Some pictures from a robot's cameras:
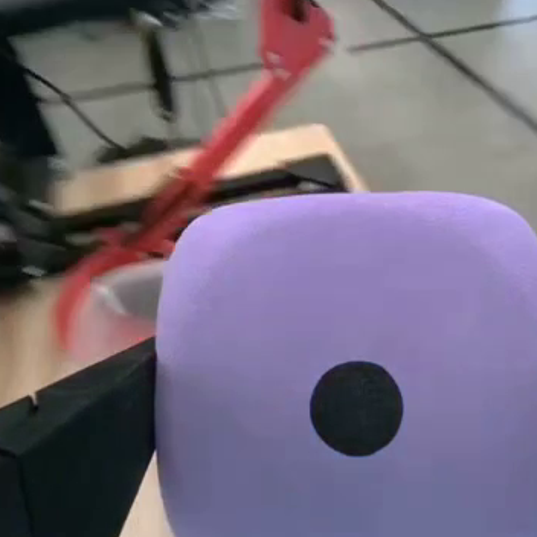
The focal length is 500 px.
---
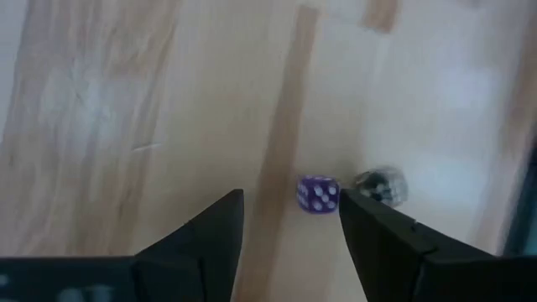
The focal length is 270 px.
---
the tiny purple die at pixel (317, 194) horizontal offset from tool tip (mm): right: 9
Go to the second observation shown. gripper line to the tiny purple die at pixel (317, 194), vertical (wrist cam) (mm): up: 3
